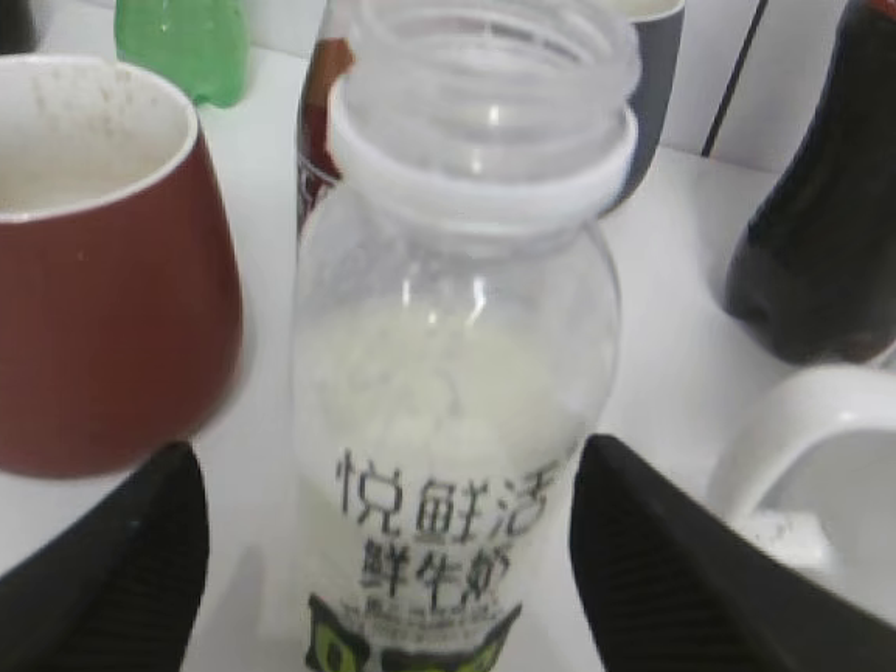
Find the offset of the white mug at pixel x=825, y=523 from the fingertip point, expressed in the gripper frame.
right: 0.100 metres; down: 0.038 metres; forward: 0.042 metres
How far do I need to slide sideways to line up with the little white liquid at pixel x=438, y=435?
right: 0.006 metres
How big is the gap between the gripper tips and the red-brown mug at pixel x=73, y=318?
~0.088 metres
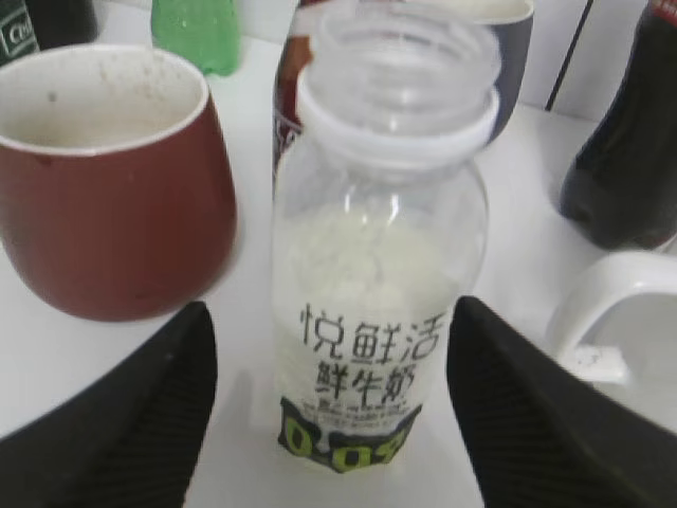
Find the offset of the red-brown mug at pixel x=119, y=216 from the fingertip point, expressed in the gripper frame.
left: 0.069 metres; up: 0.009 metres; forward: 0.058 metres
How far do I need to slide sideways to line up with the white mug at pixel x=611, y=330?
right: 0.101 metres
